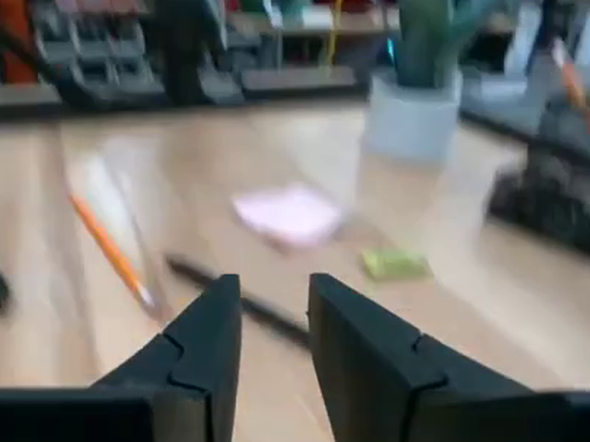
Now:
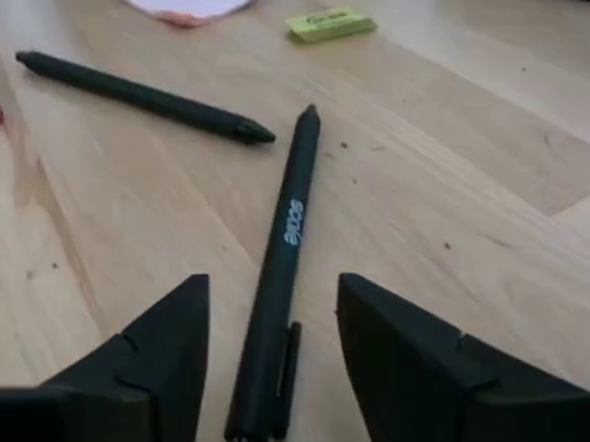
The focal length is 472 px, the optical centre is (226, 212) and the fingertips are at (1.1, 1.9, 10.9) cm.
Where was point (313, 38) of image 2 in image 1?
[381, 276]
